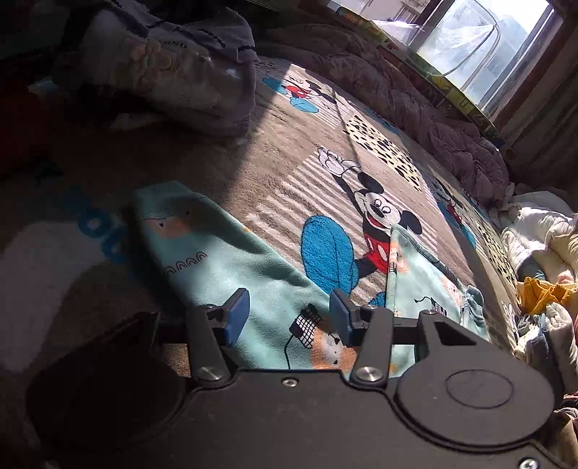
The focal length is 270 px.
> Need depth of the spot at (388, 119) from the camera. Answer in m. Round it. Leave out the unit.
1.17
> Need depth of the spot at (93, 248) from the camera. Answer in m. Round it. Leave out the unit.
0.16
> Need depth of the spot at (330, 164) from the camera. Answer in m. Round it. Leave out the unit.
0.47
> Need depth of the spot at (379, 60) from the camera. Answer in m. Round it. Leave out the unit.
1.23
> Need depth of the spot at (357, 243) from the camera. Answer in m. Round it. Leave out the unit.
0.35
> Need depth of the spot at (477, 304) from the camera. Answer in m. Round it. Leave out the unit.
0.38
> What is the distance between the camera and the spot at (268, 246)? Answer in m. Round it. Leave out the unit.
0.24
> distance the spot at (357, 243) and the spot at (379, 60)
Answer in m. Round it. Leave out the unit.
1.38
